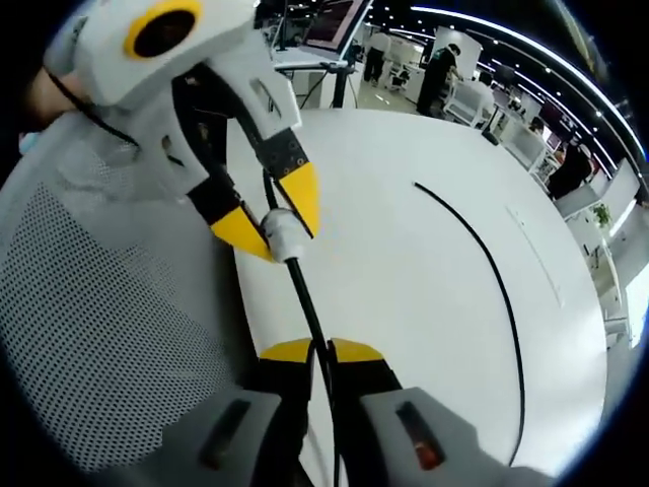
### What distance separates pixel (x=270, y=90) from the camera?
Roughly 8.1cm.

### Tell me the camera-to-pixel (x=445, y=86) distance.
Maybe 214.4cm.

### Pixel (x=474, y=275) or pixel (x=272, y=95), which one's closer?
Pixel (x=272, y=95).

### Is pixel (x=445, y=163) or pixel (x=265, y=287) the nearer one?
I'd say pixel (x=265, y=287).

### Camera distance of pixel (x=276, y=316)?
Looks like 20.0cm.

